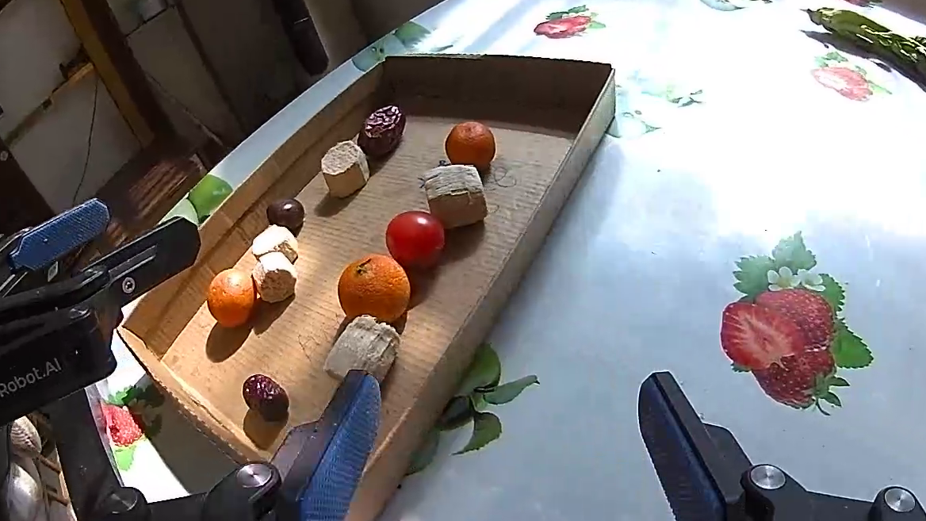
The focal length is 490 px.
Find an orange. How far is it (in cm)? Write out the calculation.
Location: (371, 284)
Endpoints: (370, 315), (378, 255)
Span in pixels = sqrt((378 - 370)^2 + (315 - 255)^2) = 61 px
Physical span: about 2.8 cm
Depth = focal length * physical span / span in pixels = 490 * 2.8 / 61 = 22.5 cm
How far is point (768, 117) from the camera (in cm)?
27.8
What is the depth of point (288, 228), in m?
0.282
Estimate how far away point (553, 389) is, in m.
0.190
